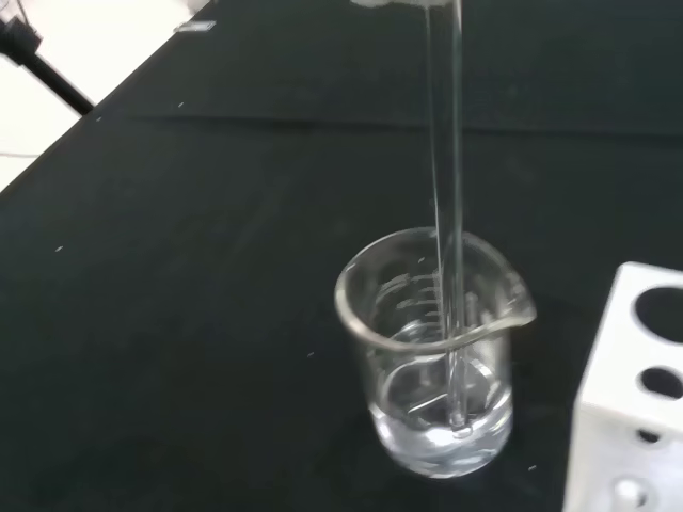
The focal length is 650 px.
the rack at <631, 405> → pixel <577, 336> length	13.2 cm.
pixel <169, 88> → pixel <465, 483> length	48.5 cm.
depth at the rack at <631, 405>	21.2 cm.
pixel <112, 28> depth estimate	259.8 cm.
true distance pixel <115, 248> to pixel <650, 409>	36.9 cm.
